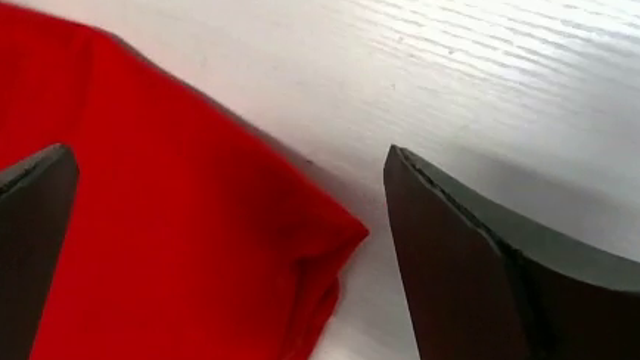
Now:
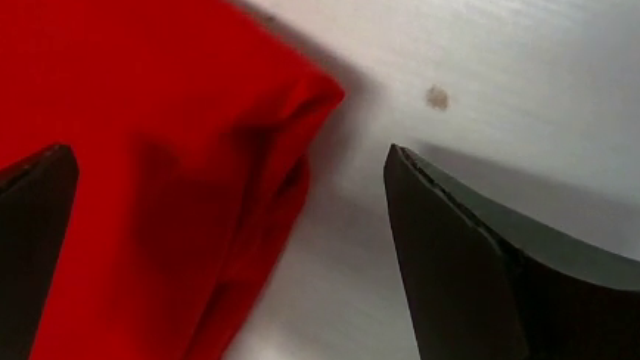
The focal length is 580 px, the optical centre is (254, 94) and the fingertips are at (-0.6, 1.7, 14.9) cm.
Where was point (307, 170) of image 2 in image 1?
[338, 286]
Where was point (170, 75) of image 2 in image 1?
[230, 206]
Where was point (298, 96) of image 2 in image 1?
[335, 232]
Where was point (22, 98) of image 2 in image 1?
[100, 211]
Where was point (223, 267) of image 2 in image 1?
out of view
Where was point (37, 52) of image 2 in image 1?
[115, 176]
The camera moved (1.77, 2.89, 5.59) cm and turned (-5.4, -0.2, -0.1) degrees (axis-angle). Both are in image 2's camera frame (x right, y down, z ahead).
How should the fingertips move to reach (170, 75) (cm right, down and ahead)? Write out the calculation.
Same point in image 1: (230, 206)
Lens distortion: small
With the camera's turn undone = (230, 206) rotated by (5.4, 0.2, 0.1) degrees = (232, 150)
Disparity in y = 150 - 75 = 75 px
Pixels from centre = 150 - 94 = 56 px
Depth = (focal length * move down - pixels from centre * move ahead) / disparity = (580 * 2.89 - 56 * 5.59) / 75 = (1676.2 - 313.04) / 75 = 1363.16 / 75 = 18.2 cm
Right of the camera = (x - centre x) * depth / focal length = (170 - 254) * 18.2 / 580 = -2.6 cm
Down from the camera = (y - centre y) * depth / focal length = (75 - 94) * 18.2 / 580 = -0.6 cm
From the fingertips = (right, down, depth) - fingertips = (-2.6, -0.6, 18.2) - (-0.6, 1.7, 14.9) = (-2.0, -2.3, 3.3) cm
Would the fingertips close on that exact spot? no
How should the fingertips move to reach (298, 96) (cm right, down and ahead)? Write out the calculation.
Same point in image 1: (335, 232)
Lens distortion: small
With the camera's turn undone = (335, 232) rotated by (5.4, 0.2, 0.1) degrees = (335, 176)
Disparity in y = 176 - 96 = 80 px
Pixels from centre = 176 - 94 = 82 px
Depth = (focal length * move down - pixels from centre * move ahead) / disparity = (580 * 2.89 - 82 * 5.59) / 80 = (1676.2 - 458.38) / 80 = 1217.82 / 80 = 15.2 cm
Right of the camera = (x - centre x) * depth / focal length = (298 - 254) * 15.2 / 580 = 1.2 cm
Down from the camera = (y - centre y) * depth / focal length = (96 - 94) * 15.2 / 580 = 0.1 cm
From the fingertips = (right, down, depth) - fingertips = (1.2, 0.1, 15.2) - (-0.6, 1.7, 14.9) = (1.8, -1.6, 0.3) cm
Would the fingertips close on that exact spot? maybe
